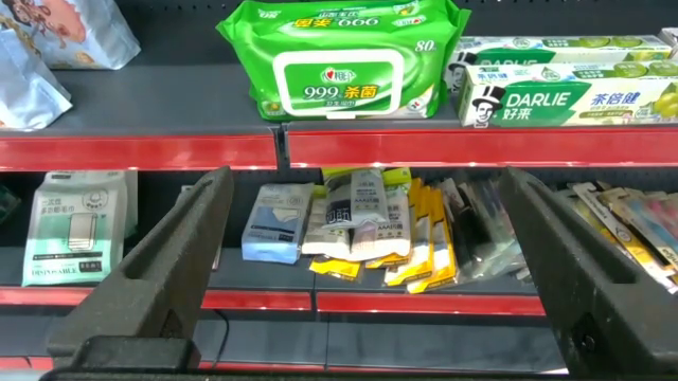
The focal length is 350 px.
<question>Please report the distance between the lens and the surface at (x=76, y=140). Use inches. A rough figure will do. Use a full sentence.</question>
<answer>The surface at (x=76, y=140) appears at a camera distance of 16 inches.</answer>
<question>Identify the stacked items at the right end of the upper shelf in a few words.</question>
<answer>Darlie toothpaste boxes</answer>
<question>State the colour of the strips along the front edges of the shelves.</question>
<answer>Red</answer>
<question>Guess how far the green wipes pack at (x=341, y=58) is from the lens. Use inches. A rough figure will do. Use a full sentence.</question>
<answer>Along the camera's viewing axis, the green wipes pack at (x=341, y=58) is 12 inches out.</answer>
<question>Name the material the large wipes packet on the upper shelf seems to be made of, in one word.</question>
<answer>Plastic</answer>
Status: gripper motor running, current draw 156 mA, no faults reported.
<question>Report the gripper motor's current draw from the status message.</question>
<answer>The gripper motor is drawing 156 mA.</answer>
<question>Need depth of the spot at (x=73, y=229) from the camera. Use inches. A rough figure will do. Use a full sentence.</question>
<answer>From the look of it, the spot at (x=73, y=229) is 30 inches from the camera.</answer>
